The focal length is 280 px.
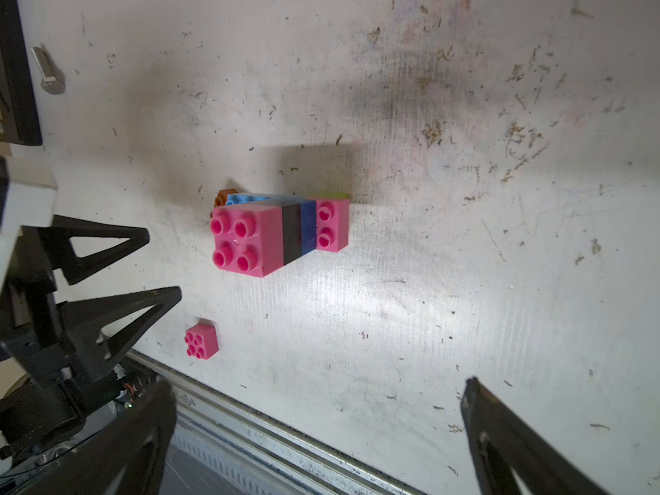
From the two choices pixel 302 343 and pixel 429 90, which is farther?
pixel 302 343

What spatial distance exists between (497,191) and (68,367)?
334 mm

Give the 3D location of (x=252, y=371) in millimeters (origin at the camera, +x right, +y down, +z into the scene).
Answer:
(-91, 135, 323)

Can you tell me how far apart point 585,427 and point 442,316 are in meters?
0.112

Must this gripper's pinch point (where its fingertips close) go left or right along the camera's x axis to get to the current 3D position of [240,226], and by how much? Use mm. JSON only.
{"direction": "left", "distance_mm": 42}

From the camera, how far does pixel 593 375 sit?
191mm

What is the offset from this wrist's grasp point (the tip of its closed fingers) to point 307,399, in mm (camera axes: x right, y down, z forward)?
(-20, 102, 201)

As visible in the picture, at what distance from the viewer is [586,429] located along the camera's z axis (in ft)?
0.657

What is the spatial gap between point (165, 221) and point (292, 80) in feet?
0.718

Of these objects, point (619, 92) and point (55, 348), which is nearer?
point (619, 92)

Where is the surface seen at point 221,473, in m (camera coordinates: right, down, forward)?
(-0.154, 0.297, 0.392)

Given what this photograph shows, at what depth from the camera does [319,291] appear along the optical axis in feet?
0.857

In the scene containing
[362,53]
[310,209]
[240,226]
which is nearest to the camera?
[240,226]

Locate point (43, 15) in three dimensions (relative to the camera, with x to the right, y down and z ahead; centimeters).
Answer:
(-37.0, -27.8, 33.6)

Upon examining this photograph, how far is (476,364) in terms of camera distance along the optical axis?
220mm

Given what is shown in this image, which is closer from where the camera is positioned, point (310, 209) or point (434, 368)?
point (310, 209)

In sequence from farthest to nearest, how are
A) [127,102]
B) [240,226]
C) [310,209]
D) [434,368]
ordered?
1. [127,102]
2. [434,368]
3. [310,209]
4. [240,226]

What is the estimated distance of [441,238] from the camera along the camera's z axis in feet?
0.683

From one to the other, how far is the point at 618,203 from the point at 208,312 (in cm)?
36.6

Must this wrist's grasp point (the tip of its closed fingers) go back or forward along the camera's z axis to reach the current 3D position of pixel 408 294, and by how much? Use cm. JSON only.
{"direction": "forward", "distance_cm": 13.2}

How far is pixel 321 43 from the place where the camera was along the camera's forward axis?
0.690ft

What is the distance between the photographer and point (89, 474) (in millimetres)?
63

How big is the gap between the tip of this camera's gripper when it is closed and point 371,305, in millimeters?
152

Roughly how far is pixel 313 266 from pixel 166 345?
0.272 m

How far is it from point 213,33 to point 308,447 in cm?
40.2

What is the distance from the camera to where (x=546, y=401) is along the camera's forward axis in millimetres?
206

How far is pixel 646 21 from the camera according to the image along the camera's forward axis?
0.478 feet
